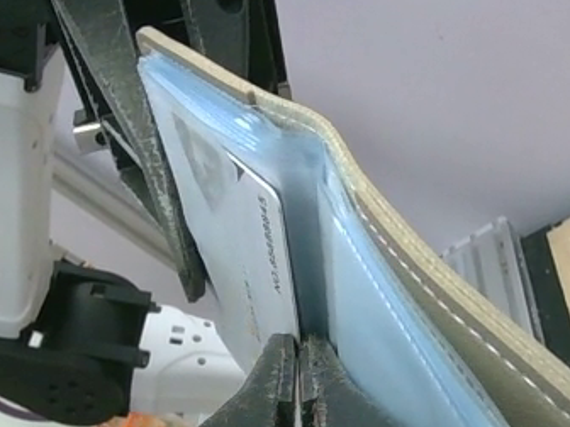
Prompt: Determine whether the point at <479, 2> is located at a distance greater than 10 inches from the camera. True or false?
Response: True.

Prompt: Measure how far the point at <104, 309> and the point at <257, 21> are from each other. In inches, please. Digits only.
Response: 10.9

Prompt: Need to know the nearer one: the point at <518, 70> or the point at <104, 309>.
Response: point at <104, 309>

